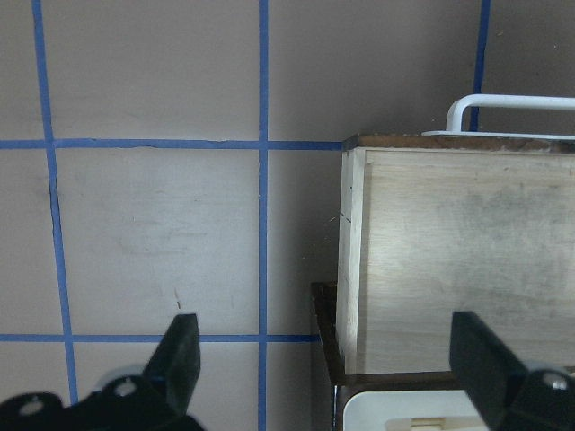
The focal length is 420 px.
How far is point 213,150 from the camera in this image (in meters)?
0.475

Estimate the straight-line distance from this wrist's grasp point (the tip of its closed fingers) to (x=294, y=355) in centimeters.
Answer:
39.0

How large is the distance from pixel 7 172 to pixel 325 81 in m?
0.373

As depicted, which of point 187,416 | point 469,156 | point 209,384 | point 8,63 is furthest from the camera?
point 209,384

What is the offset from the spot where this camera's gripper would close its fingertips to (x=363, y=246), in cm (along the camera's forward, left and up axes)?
(21.0, -4.9, 1.0)

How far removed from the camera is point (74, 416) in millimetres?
97

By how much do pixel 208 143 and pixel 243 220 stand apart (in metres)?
0.097

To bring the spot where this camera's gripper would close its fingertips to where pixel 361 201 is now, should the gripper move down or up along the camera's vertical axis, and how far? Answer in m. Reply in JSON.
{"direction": "up", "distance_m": 0.048}

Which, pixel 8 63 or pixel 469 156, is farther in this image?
pixel 8 63

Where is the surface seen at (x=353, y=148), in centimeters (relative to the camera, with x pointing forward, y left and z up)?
(31.4, -4.4, 4.9)

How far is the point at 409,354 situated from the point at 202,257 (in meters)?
0.254

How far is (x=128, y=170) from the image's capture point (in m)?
0.477

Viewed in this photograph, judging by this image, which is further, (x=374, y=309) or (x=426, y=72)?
(x=426, y=72)

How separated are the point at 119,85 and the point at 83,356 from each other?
328 millimetres

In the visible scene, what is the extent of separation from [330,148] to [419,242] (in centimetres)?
16.0

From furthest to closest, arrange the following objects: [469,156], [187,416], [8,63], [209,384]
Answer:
[209,384] > [8,63] > [469,156] > [187,416]

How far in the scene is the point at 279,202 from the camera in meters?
0.488

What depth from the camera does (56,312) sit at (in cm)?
50.5

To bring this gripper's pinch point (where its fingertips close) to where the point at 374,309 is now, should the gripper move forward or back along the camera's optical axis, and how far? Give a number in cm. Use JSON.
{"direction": "forward", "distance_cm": 21.8}

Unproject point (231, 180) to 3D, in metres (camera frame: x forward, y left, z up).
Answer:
(0.482, 0.073, 0.039)

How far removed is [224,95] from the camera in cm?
46.5

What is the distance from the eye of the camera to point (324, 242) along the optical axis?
499mm

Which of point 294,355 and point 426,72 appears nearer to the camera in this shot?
point 426,72

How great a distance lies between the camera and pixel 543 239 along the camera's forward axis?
37.8 centimetres

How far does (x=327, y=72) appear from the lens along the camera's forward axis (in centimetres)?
46.3

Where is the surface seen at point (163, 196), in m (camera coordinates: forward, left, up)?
(0.483, 0.150, 0.021)

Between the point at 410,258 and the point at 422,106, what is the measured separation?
0.193m
